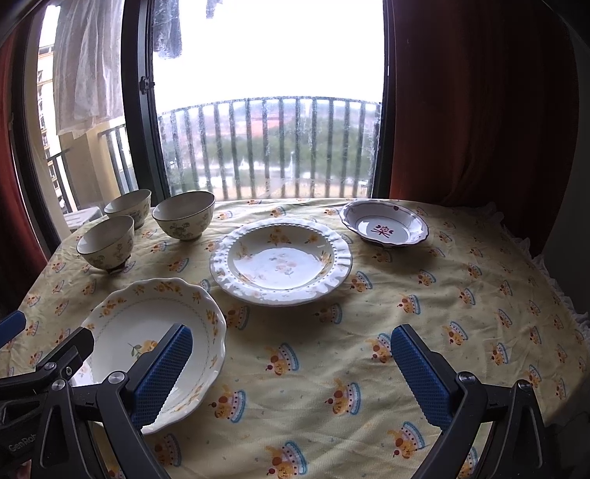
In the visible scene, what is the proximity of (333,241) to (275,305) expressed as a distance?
0.16m

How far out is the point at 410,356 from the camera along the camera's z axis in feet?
0.28

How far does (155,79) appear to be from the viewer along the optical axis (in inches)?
21.53

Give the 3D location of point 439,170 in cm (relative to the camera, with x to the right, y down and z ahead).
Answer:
(37.7, -18.9, 53.1)

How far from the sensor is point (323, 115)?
65.6 cm

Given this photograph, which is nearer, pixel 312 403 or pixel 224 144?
pixel 312 403

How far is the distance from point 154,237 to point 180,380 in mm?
342

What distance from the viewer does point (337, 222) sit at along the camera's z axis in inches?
19.60

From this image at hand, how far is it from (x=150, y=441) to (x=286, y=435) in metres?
0.14

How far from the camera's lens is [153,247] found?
0.42 meters

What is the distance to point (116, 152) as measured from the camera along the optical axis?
1.93 m

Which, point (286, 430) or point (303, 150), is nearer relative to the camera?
point (286, 430)

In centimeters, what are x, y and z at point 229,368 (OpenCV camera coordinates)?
(-7.1, 13.9, 22.7)

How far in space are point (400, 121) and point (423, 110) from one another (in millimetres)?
71

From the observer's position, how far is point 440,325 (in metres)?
0.27

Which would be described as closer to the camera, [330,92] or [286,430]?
[286,430]

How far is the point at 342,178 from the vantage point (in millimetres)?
761
